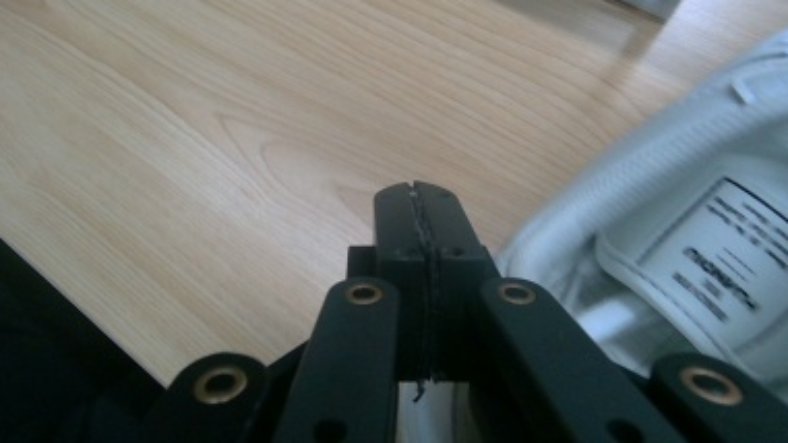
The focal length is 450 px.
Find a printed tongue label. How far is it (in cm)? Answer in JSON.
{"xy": [729, 255], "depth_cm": 12.8}
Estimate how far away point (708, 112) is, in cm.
14.6
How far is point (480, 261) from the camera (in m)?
0.082
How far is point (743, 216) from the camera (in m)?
0.129
